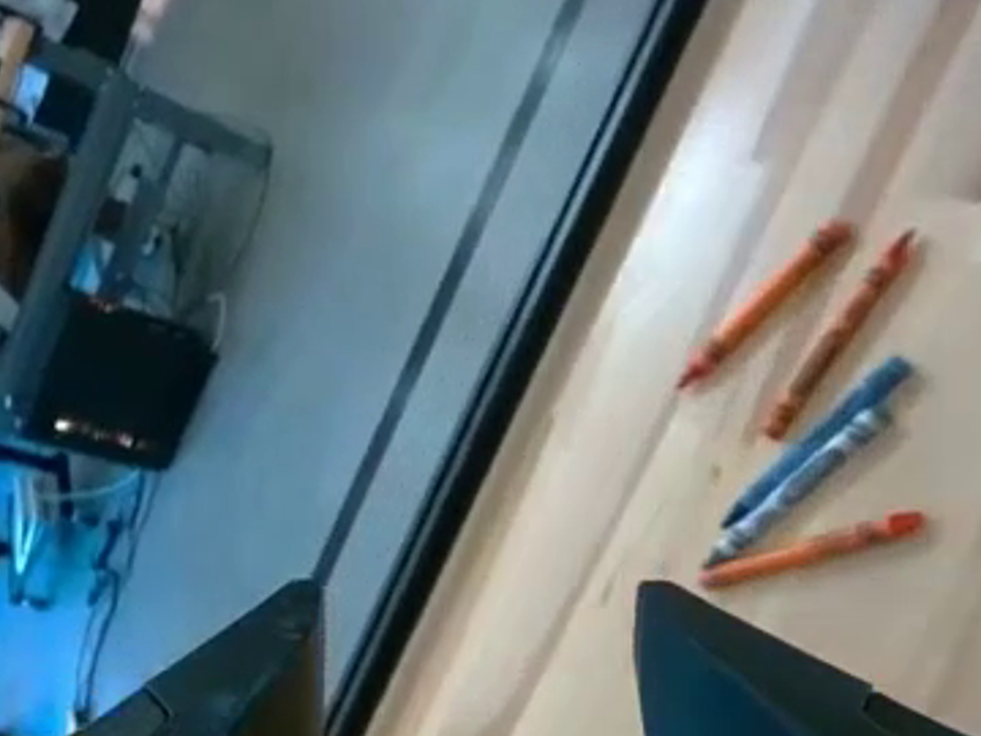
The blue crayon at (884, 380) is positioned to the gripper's right.
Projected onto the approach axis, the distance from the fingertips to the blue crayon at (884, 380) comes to twenty-two centimetres.
